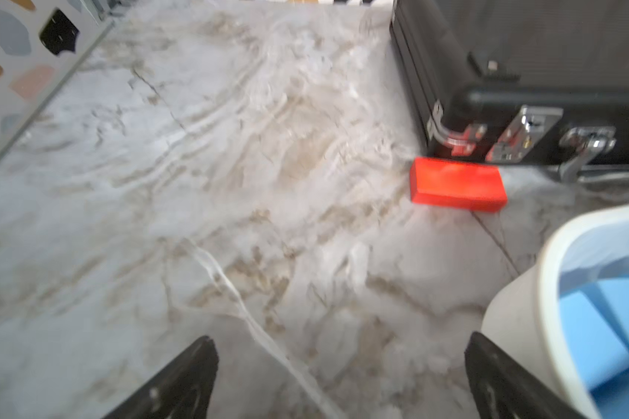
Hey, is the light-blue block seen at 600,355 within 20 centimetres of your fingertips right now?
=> yes
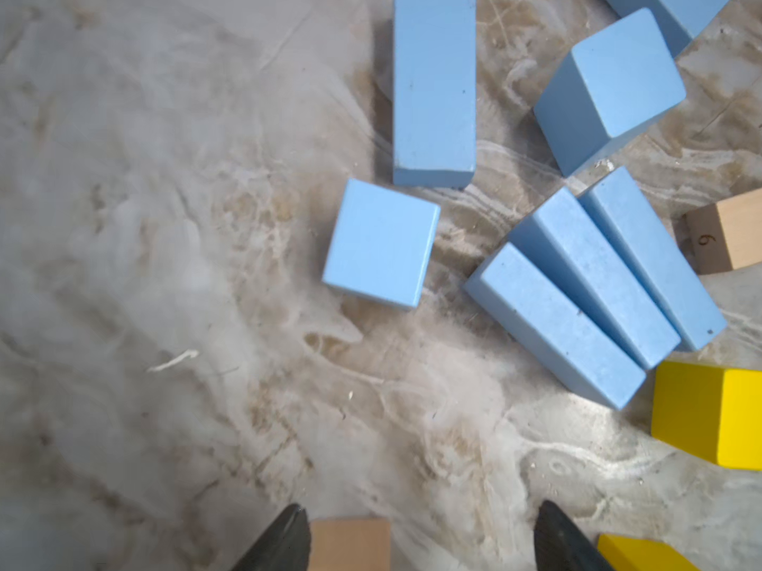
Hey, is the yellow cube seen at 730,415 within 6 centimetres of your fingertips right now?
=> no
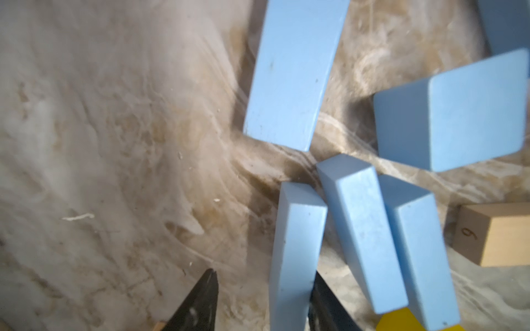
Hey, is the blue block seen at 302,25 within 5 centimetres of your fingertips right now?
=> no
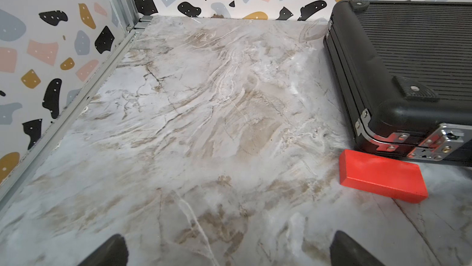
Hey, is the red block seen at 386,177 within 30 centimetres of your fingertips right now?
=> yes
